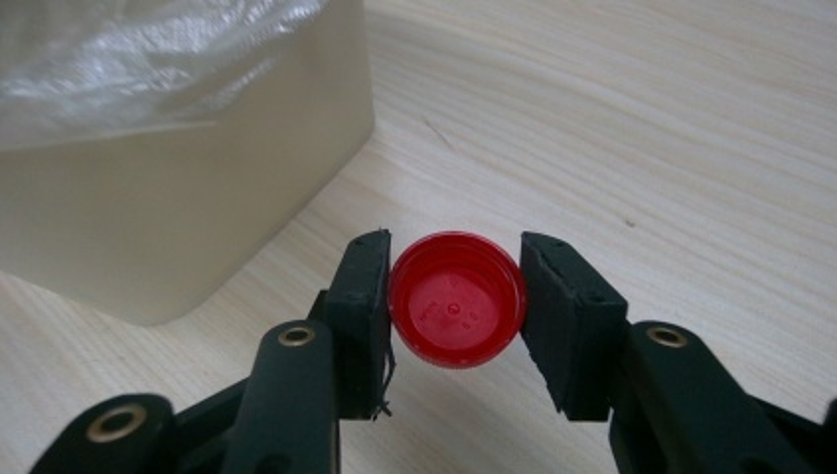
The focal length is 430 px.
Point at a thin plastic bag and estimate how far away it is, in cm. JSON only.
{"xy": [121, 66], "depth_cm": 8.1}
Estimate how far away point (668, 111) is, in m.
0.199
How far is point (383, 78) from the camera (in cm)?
21.9
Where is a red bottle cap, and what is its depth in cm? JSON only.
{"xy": [456, 291], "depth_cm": 9.5}
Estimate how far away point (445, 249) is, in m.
0.096
